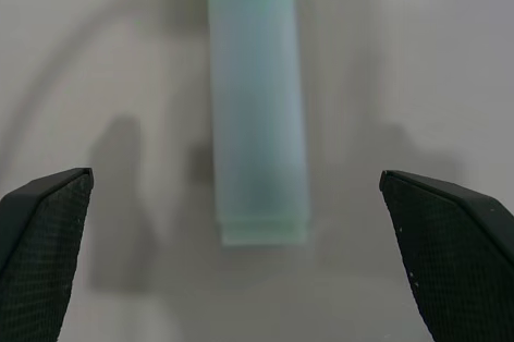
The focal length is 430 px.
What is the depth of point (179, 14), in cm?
13.5
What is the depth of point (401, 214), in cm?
9.5
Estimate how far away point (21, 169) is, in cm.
13.4
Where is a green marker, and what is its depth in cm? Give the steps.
Position in the image: (255, 113)
Edges: (210, 66), (298, 62)
Apparent size = √((298 - 210)² + (66 - 62)²) = 88 px
Real size ≈ 2.6 cm
Depth = focal length × real size / apparent size = 430 × 2.6 / 88 = 12.7 cm
